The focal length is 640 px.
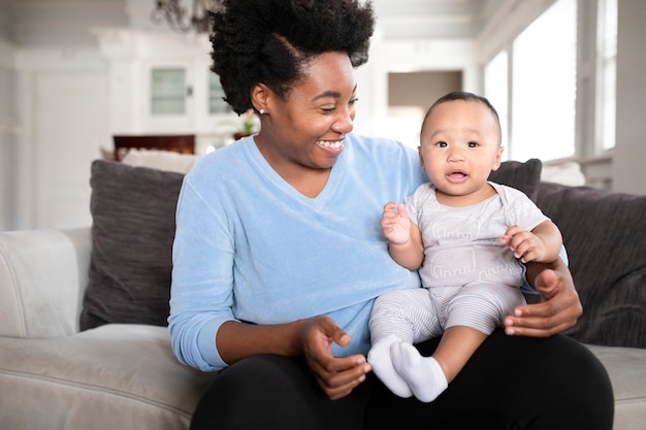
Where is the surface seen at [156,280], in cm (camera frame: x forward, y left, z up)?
(178, 46, -18)

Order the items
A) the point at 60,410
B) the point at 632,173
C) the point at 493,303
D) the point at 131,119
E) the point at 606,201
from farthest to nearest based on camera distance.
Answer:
1. the point at 131,119
2. the point at 632,173
3. the point at 606,201
4. the point at 60,410
5. the point at 493,303

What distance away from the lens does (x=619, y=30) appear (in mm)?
3027

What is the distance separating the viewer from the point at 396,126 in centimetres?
916

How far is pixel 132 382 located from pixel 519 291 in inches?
29.7

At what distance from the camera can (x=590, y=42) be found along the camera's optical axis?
368cm

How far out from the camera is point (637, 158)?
2953mm

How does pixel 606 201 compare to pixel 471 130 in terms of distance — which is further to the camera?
pixel 606 201

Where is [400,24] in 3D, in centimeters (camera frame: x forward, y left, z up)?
(663, -80, 197)

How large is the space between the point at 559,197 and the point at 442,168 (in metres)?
0.62

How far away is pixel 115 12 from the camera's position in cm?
703

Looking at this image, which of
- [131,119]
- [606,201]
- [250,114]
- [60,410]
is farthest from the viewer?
[131,119]

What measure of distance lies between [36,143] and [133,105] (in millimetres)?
1395

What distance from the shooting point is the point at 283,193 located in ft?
3.85

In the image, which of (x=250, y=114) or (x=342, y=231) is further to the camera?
(x=250, y=114)

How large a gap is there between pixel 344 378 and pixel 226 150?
557 mm

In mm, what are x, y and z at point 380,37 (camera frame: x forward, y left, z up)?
(6469, -576, 1785)

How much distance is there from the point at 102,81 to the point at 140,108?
80 cm

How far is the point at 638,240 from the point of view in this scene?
1521 mm

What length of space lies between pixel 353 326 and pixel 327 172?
11.8 inches

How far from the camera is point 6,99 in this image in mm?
6980

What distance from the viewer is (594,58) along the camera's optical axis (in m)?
3.58

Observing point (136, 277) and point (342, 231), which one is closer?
point (342, 231)
